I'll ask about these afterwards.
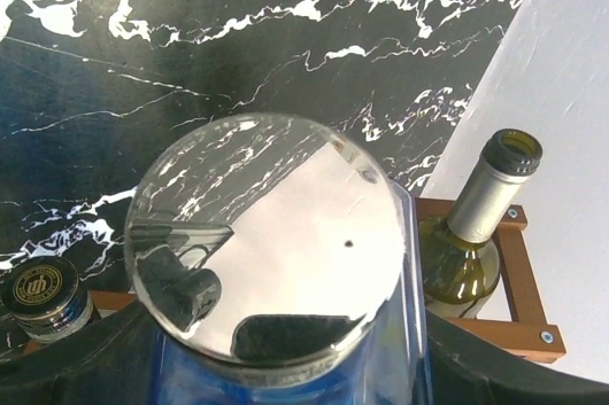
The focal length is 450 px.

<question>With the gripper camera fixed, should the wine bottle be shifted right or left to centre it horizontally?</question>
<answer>left</answer>
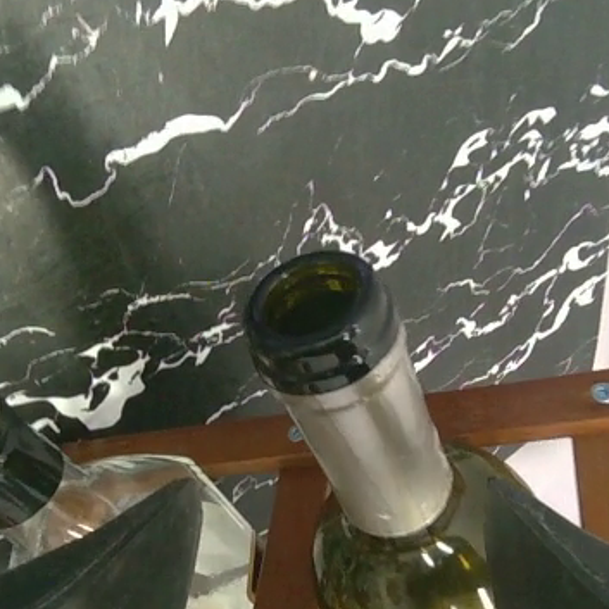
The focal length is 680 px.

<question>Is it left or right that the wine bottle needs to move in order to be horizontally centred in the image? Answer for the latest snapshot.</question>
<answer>left</answer>
